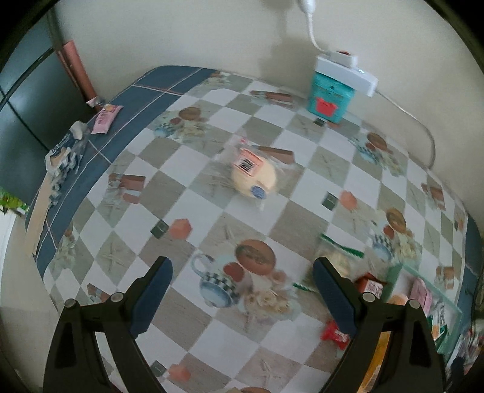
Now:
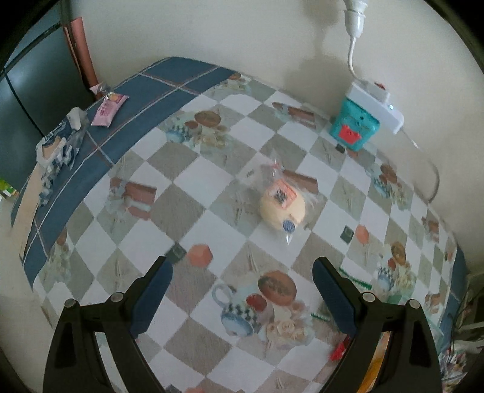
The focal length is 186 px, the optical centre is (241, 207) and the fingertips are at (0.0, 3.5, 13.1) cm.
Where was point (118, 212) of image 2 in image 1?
[114, 201]
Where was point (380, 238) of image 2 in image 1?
[371, 204]
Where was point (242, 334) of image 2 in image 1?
[221, 305]
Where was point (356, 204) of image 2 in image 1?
[339, 171]
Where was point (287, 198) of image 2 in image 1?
[253, 166]
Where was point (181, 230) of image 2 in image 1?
[165, 208]
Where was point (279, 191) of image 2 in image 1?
[245, 160]
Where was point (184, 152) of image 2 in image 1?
[168, 144]
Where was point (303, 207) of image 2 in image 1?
[272, 173]
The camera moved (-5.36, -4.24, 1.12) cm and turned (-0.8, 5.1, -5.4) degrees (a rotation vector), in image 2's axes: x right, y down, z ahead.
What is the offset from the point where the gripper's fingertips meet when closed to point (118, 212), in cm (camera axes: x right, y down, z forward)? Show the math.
Same point in image 1: (114, 201)
Lens distortion: too large to triangulate
Estimated depth ≈ 22.7 cm
Right of the camera ≈ -17.7 cm
Down from the camera ≈ 0.7 cm
Offset = (right, down, depth) − fingertips = (-17.7, 0.7, 22.7) − (0.0, 3.5, 13.1) = (-17.7, -2.8, 9.6) cm
Between the fingers? no
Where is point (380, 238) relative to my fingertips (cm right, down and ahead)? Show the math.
Same point in image 1: (371, 204)
Lens distortion: too large to triangulate
Estimated depth ≈ 24.8 cm
Right of the camera ≈ 23.8 cm
Down from the camera ≈ 5.2 cm
Offset = (right, down, depth) − fingertips = (23.8, 5.2, 24.8) − (0.0, 3.5, 13.1) = (23.8, 1.7, 11.7) cm
Between the fingers? no
